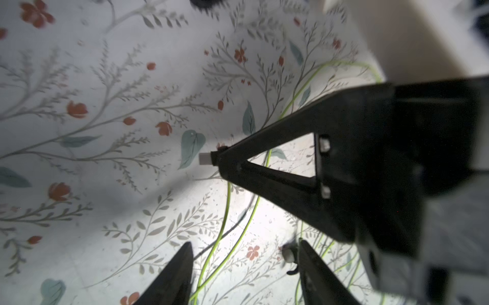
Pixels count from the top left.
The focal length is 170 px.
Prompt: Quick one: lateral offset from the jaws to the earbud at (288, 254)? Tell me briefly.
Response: Looks like 4.7 centimeters right.

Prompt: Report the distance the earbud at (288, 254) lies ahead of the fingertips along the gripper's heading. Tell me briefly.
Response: Something like 5.4 centimeters.

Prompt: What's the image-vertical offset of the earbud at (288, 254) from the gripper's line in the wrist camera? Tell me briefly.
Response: Moving 8.4 centimeters down aligns it.

